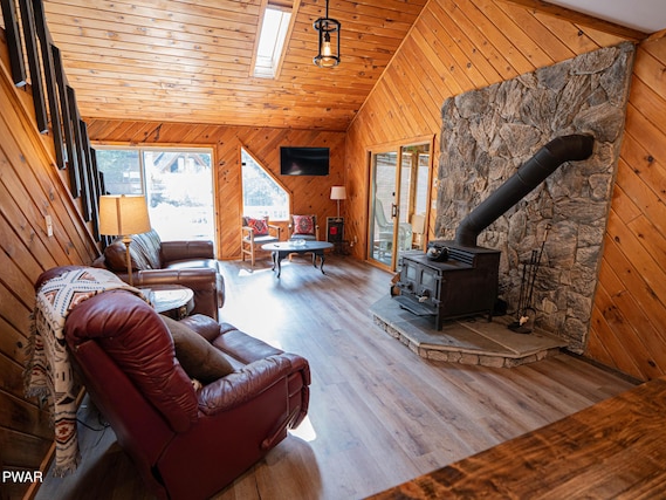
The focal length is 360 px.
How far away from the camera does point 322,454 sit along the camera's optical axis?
197 cm

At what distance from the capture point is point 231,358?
83.0 inches

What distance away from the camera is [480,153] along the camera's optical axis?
158 inches

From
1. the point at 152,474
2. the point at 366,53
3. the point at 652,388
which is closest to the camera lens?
the point at 652,388

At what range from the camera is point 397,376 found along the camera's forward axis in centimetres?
281

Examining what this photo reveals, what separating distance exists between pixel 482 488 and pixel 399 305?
10.5 feet

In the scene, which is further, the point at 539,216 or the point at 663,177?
the point at 539,216

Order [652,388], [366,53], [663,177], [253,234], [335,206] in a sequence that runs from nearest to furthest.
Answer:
1. [652,388]
2. [663,177]
3. [366,53]
4. [253,234]
5. [335,206]

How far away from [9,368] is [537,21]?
4554mm

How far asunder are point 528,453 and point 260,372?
122cm

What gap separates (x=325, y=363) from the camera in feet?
9.78

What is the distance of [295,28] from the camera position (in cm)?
463

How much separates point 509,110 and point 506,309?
2.02 metres

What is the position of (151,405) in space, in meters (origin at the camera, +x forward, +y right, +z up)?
(1.32, -0.67, -0.57)

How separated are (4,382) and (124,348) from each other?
0.96 m

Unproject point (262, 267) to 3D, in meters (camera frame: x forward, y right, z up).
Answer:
(6.31, -1.23, -0.31)

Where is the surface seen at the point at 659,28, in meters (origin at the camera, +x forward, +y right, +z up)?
(2.45, 2.20, 1.49)

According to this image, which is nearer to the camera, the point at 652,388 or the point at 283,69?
the point at 652,388

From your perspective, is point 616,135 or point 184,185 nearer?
point 616,135

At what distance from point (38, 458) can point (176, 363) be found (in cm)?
116

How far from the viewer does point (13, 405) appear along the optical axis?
1.65 m

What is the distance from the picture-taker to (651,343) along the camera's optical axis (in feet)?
8.68

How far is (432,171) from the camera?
193 inches
